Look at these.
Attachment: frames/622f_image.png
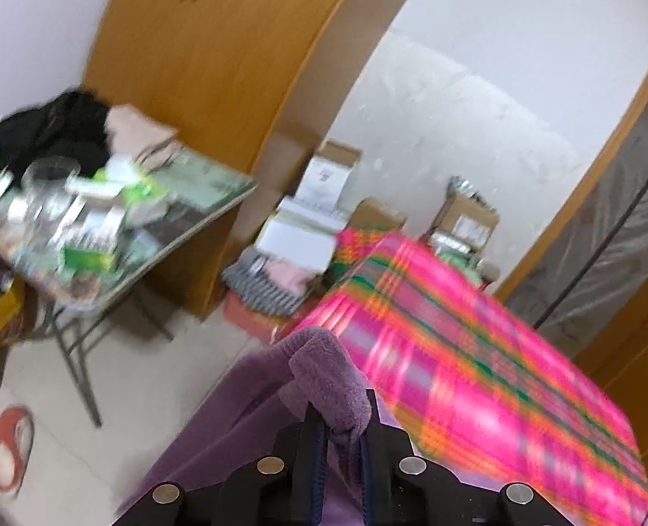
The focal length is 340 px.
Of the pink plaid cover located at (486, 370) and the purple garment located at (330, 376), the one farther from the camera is the pink plaid cover.
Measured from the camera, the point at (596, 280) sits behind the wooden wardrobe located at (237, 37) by 70 centimetres.
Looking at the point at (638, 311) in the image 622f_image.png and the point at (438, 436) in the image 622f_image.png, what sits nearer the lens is the point at (438, 436) in the image 622f_image.png.
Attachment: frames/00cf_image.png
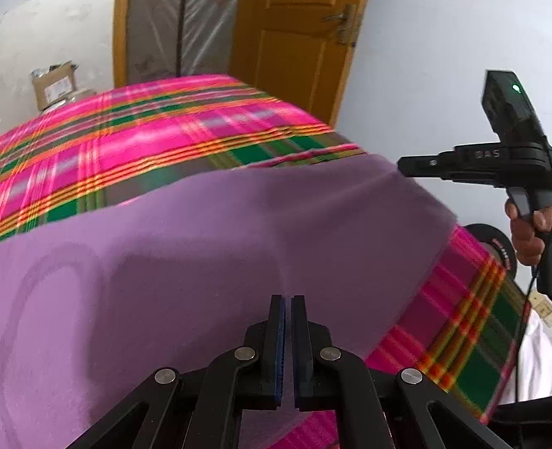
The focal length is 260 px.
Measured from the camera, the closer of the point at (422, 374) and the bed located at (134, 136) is the point at (422, 374).
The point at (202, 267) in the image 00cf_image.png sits 14 centimetres from the camera.
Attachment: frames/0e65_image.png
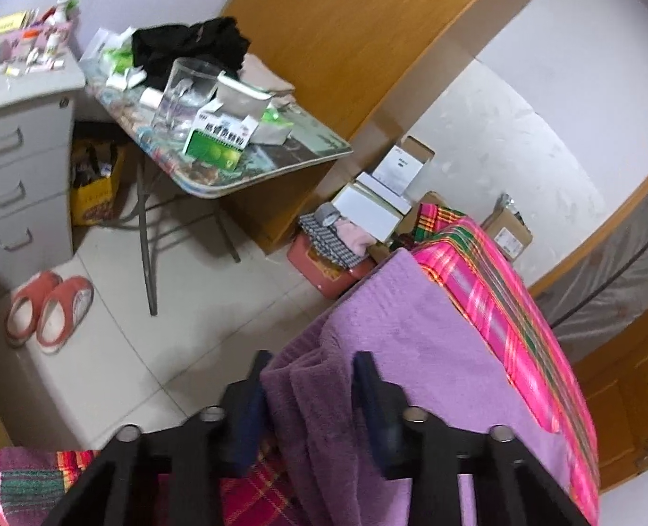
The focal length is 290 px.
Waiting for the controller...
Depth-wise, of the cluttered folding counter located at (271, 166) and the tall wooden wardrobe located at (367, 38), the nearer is the cluttered folding counter.
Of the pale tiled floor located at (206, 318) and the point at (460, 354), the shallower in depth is the point at (460, 354).
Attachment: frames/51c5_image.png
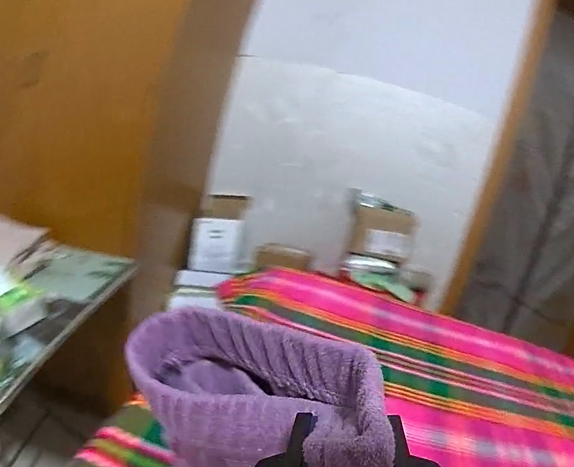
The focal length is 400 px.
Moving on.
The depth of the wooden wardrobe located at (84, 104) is 87 centimetres.
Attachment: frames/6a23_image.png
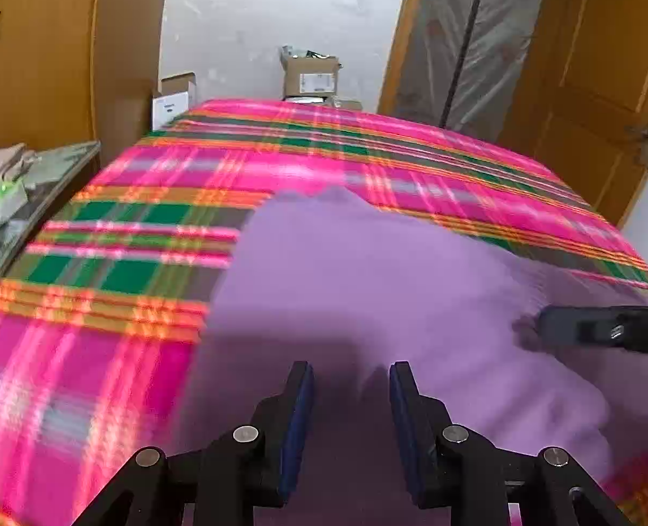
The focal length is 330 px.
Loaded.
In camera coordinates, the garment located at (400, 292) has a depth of 17 centimetres.
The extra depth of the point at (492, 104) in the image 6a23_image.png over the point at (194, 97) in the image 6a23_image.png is 41 centimetres.
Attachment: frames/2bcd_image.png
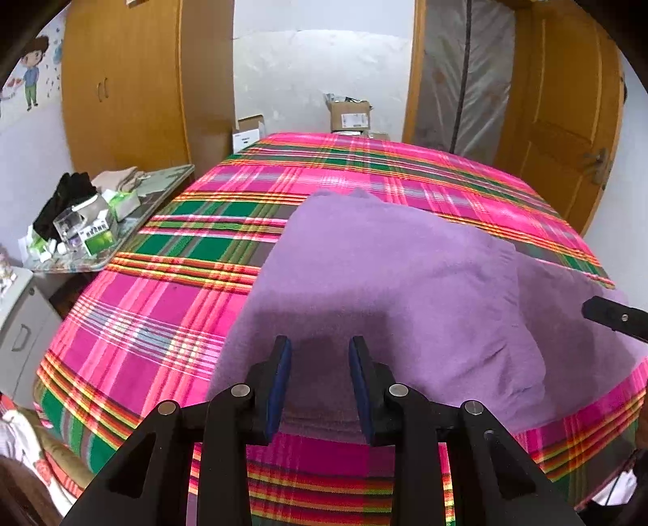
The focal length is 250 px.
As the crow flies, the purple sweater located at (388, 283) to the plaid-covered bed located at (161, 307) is 17 centimetres.
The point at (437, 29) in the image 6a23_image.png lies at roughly 131 centimetres from the camera.
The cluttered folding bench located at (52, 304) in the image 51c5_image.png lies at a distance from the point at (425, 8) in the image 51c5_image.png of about 143 centimetres.
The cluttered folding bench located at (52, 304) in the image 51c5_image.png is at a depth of 67 centimetres.
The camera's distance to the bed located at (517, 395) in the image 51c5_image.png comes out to 44 centimetres.
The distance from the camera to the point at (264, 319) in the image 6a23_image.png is 15 centimetres.
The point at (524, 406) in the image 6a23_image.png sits 12 centimetres from the camera.
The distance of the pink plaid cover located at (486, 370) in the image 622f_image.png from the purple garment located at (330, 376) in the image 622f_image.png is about 39 centimetres.
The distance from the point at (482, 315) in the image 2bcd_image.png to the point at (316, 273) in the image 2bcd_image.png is 12 centimetres.
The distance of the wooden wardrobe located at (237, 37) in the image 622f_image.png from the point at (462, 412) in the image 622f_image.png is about 92 centimetres.
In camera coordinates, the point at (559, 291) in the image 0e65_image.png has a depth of 131 centimetres.
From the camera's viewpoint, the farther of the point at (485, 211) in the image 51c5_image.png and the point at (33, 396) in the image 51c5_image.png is the point at (485, 211) in the image 51c5_image.png.
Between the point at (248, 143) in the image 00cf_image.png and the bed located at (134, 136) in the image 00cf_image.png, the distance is 15 centimetres.
